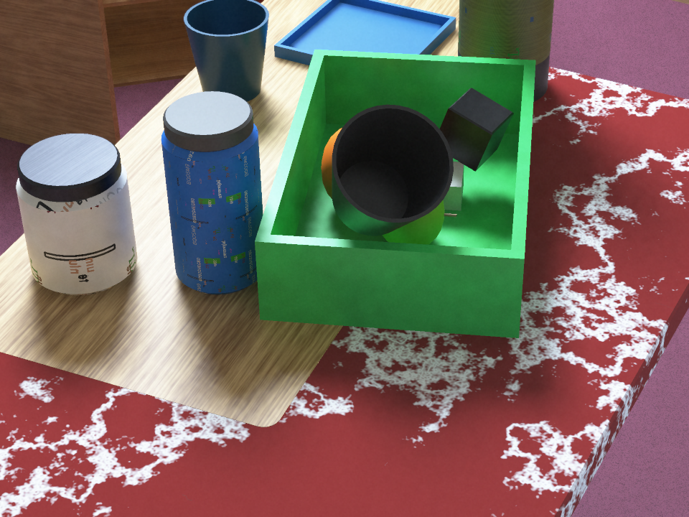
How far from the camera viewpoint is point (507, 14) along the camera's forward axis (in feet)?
4.326

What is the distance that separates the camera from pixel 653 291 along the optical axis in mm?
1146

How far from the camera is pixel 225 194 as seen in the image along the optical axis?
3.578ft

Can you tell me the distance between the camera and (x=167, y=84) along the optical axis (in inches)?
111.02

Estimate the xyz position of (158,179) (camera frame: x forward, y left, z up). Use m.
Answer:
(1.288, 0.165, 0.070)

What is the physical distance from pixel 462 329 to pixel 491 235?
12.9cm

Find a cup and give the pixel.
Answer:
(389, 169)

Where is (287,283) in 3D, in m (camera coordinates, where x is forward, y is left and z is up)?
(1.101, 0.043, -0.019)

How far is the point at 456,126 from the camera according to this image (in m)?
1.214

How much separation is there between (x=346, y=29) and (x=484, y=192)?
32.7 centimetres

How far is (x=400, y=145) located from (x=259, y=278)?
0.150 m

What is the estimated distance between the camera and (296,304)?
43.78 inches

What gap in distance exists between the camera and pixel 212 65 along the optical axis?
53.57 inches

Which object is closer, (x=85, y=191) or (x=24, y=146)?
(x=85, y=191)

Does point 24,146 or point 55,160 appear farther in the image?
point 24,146

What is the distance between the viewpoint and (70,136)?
1.149 m

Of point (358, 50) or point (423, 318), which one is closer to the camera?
point (423, 318)

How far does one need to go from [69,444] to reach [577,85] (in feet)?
2.119
